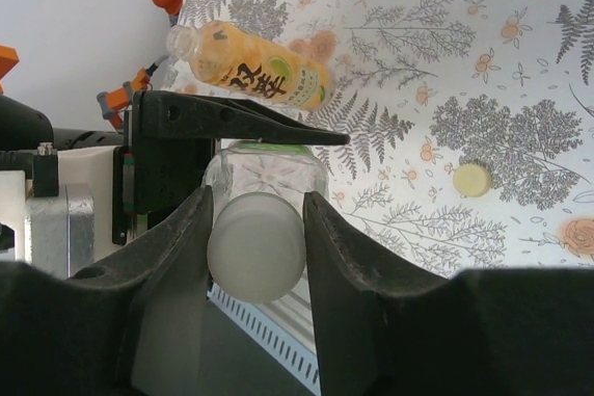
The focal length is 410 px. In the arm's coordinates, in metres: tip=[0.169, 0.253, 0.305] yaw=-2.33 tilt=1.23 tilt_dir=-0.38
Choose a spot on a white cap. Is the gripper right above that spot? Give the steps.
White cap: pixel (255, 251)
Going straight down, the gripper lands at: (505, 214)
Error right in the picture ≈ 0.012 m, ignoring height (the point only appears left of the landing spot because of the viewpoint)
Error up in the picture ≈ -0.019 m
Picture right, in the arm's axes = (cos(yaw), sin(yaw)) = (cos(-2.33), sin(-2.33)) = (-0.688, -0.725)
Picture up, in the arm's axes = (-sin(yaw), cos(yaw)) = (0.725, -0.688)
Move = error right × picture right + error up × picture up = 0.012 × (-0.688, -0.725) + (-0.019) × (0.725, -0.688) = (-0.022, 0.004) m
Goal = tip + move = (0.169, 0.253) + (-0.022, 0.004) = (0.147, 0.257) m
Distance to move = √((-0.022)² + 0.004²) = 0.022 m
Lined up (within 0.02 m)? 0.022 ≥ 0.02, so no
